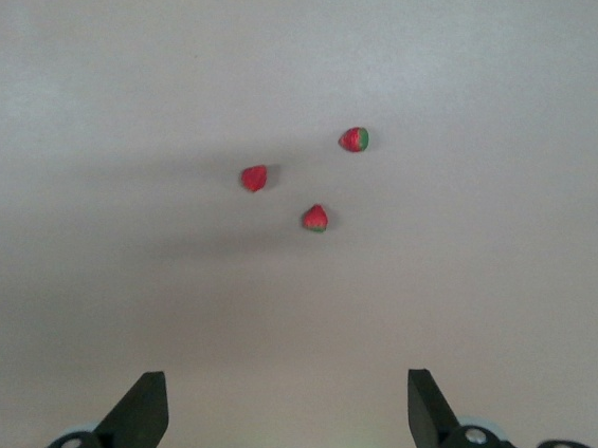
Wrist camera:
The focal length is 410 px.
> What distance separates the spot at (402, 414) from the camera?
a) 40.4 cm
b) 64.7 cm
b) 64.7 cm
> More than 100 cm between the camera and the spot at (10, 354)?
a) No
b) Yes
a) No
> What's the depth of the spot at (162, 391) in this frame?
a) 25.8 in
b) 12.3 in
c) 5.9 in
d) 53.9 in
c) 5.9 in
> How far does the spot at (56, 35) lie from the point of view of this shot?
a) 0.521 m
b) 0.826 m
a) 0.521 m
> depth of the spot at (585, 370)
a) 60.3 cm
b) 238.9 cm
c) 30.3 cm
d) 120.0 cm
a) 60.3 cm
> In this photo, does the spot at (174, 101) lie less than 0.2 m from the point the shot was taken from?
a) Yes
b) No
b) No
